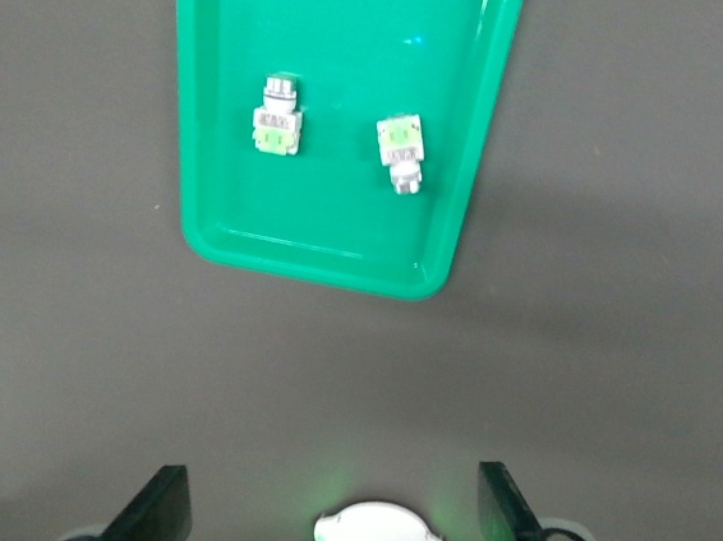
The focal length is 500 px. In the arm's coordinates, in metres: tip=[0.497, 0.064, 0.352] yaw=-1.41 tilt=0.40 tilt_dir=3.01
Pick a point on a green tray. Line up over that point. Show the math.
Green tray: at (318, 214)
Spot straight below the gripper: (399, 205)
Error right in the image: about -0.081 m
Error up in the image: about -0.010 m
Image right, in the arm's axes = (cos(yaw), sin(yaw)) = (cos(-1.41), sin(-1.41)) = (0.160, -0.987)
Image up, in the arm's axes = (-sin(yaw), cos(yaw)) = (0.987, 0.160)
Move = error right * image right + error up * image up = -0.081 * (0.160, -0.987) + (-0.010) * (0.987, 0.160) = (-0.023, 0.078) m
Goal = tip + move = (0.497, 0.064) + (-0.023, 0.078) = (0.474, 0.142) m
Distance to move = sqrt((-0.023)^2 + 0.078^2) = 0.081 m
Lined up already (within 0.02 m)? 0.081 >= 0.02, so no
